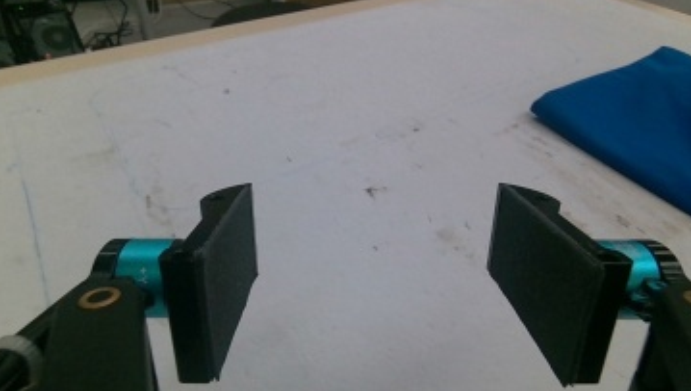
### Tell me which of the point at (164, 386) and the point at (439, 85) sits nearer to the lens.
The point at (164, 386).

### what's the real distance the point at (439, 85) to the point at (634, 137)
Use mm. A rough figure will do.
147mm.

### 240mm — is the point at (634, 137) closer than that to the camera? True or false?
False.

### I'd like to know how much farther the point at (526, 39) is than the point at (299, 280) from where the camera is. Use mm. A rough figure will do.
239mm.

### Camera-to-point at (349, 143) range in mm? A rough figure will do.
287mm.

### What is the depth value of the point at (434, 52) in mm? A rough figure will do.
402mm.

